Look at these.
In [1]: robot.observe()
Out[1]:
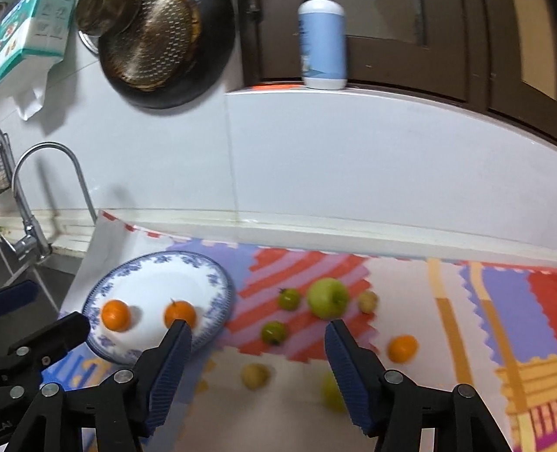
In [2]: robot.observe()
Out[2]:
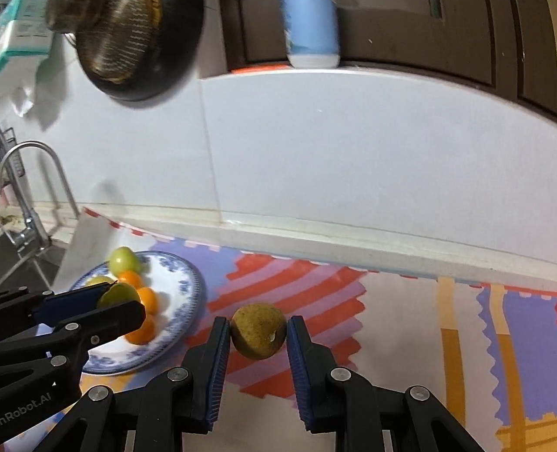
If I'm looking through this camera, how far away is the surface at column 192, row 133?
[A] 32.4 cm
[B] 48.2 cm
A
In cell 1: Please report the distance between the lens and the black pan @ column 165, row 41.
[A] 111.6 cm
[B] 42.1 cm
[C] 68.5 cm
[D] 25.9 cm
D
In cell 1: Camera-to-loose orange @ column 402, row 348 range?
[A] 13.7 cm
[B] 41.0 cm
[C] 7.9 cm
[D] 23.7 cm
D
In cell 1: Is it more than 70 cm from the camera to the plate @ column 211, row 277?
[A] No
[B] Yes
A
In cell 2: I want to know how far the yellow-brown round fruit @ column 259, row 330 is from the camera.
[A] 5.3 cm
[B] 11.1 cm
B
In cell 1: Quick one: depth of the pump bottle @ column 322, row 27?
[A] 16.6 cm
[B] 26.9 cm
B
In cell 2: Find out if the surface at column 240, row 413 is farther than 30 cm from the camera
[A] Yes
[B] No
B
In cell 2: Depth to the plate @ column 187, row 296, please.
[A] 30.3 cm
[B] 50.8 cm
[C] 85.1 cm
A
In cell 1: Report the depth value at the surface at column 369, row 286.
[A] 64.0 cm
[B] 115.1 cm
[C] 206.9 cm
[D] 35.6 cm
D
